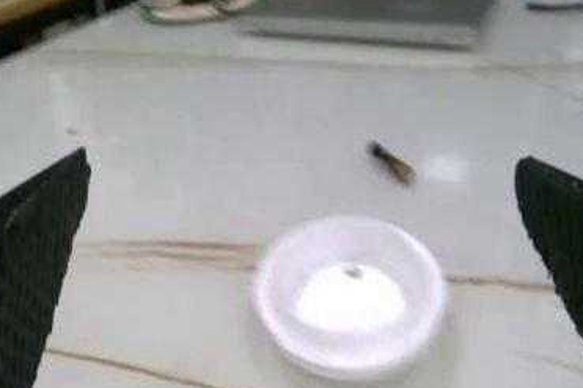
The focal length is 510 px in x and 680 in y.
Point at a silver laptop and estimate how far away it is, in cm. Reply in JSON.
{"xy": [407, 16], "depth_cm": 59.4}
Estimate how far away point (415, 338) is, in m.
0.24
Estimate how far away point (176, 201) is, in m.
0.38
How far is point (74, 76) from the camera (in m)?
0.64
